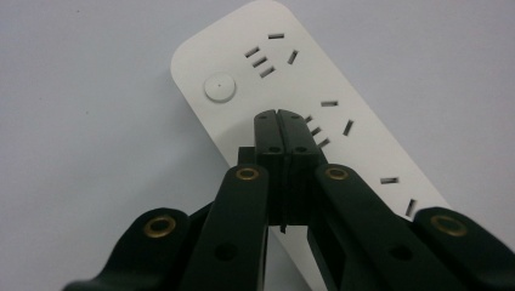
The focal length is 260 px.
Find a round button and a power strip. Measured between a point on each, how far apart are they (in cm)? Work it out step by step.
Round button: pixel (219, 84), depth ≈ 12.1 cm
Power strip: pixel (253, 67), depth ≈ 12.4 cm
Offset in the image plane ≈ 1.8 cm
Depth offset = 12.4 - 12.1 = 0.3 cm
Straight-line distance = √(offset in the image plane² + depth offset²) = √(1.8² + 0.3²) = 1.8 cm
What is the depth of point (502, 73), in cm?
15.4
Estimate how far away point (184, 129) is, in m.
0.151
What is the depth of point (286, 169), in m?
0.080
